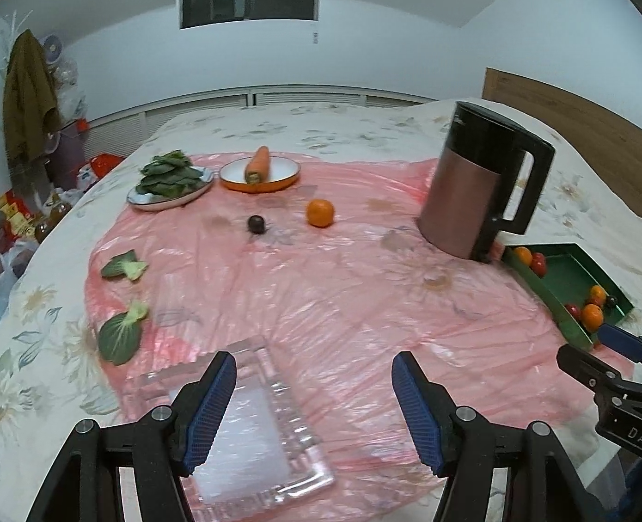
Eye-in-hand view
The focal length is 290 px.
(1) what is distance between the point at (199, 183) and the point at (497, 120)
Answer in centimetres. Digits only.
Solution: 52.3
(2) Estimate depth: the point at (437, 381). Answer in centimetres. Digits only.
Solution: 22.4
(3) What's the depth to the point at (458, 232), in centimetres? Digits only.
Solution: 41.3
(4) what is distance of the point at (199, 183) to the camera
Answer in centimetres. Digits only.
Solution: 50.9
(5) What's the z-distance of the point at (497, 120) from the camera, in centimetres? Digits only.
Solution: 29.7
